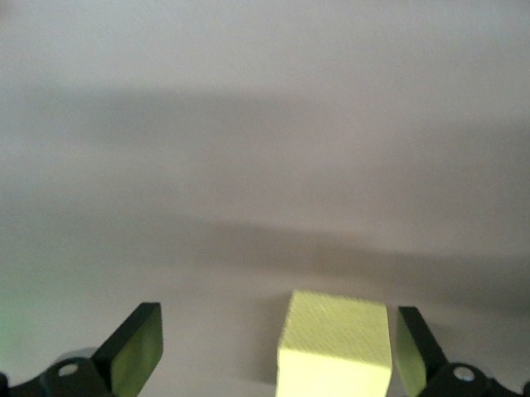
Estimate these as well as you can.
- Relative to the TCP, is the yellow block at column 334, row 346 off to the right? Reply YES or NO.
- YES
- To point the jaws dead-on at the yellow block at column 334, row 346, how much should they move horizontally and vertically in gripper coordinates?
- 26 millimetres to the right; 33 millimetres down
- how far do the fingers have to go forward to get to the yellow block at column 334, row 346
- around 46 millimetres
